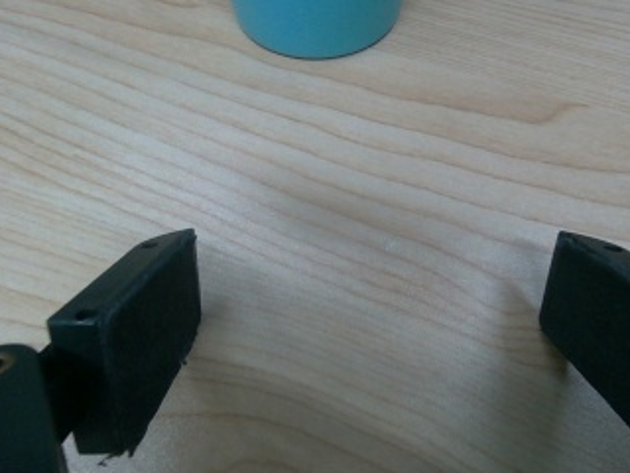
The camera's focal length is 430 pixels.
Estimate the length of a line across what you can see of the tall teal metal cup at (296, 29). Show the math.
Actual size ≈ 5.0 cm
Edges: (243, 29), (390, 29)
Size in the image = 390 − 243 = 147 px
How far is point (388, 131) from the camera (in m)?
0.128
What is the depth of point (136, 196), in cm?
11.9
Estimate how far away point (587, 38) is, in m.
0.147
